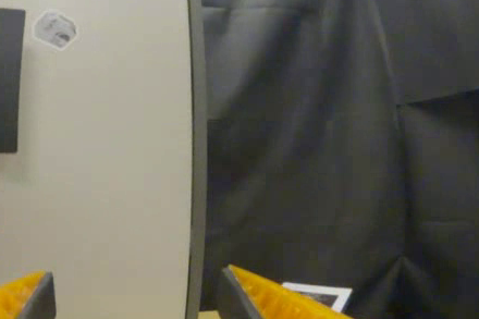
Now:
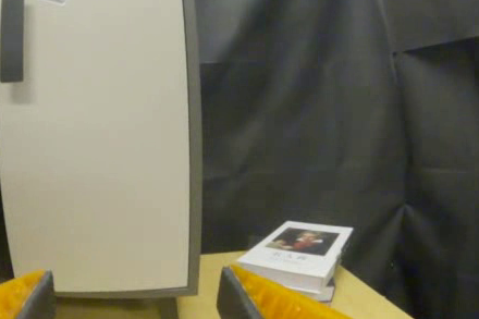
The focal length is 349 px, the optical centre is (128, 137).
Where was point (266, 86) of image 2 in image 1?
[267, 140]
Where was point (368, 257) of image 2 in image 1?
[364, 307]
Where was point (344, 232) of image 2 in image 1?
[343, 294]
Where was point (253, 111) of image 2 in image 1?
[252, 166]
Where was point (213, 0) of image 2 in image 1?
[218, 51]
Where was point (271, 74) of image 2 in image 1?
[273, 128]
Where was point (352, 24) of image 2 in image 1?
[357, 75]
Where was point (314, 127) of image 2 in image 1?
[314, 183]
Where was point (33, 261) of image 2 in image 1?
out of view
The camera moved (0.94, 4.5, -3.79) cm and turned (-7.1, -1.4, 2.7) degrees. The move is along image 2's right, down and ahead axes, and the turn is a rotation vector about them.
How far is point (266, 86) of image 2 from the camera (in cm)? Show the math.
Same point in image 1: (267, 140)
Lens distortion: too large to triangulate
Depth by eye ≈ 93.4 cm
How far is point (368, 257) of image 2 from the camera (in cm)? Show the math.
Same point in image 1: (364, 307)
Lens distortion: too large to triangulate
Depth by eye ≈ 93.8 cm
